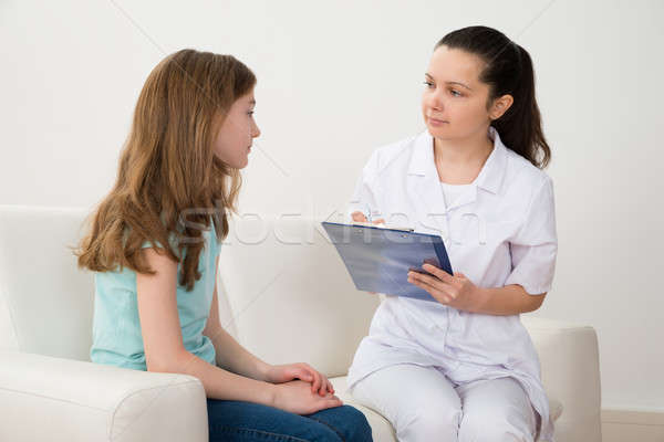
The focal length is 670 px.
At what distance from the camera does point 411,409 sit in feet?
4.04

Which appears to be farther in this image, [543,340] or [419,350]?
[543,340]

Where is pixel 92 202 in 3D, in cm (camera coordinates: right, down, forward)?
(-78, -6, 218)

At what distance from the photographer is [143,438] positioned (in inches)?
35.3

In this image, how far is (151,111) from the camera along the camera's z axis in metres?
1.18

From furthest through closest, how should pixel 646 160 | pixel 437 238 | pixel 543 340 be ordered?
pixel 646 160, pixel 543 340, pixel 437 238

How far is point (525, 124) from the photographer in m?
1.56

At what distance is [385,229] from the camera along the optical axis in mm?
1160

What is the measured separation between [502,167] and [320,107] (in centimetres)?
84

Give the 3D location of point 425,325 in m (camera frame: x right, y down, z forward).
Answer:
(0.20, 0.22, 1.41)

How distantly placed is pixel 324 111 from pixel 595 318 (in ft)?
3.58

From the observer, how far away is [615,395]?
213 cm

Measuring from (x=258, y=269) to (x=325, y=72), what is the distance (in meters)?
0.79

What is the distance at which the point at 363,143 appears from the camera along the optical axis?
7.07 feet

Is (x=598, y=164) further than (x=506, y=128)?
Yes

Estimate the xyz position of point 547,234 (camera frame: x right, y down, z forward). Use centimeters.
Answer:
(45, 3, 139)

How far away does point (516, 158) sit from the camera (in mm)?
1493

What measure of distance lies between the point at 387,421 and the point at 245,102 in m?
0.68

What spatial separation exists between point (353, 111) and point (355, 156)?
0.48 feet

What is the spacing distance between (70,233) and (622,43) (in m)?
1.66

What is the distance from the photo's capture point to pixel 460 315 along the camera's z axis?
1.39 m

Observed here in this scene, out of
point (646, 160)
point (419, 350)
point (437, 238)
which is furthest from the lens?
point (646, 160)

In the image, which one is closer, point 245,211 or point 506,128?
point 506,128
